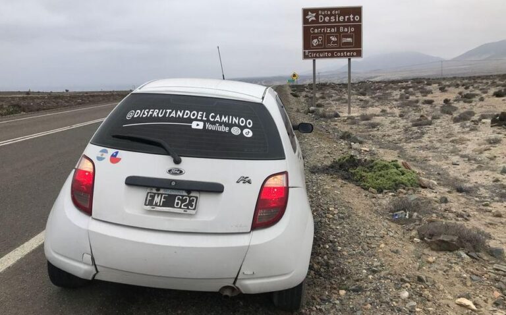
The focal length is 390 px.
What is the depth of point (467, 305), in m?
3.10
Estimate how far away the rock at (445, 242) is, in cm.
407.0
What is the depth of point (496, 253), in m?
4.07
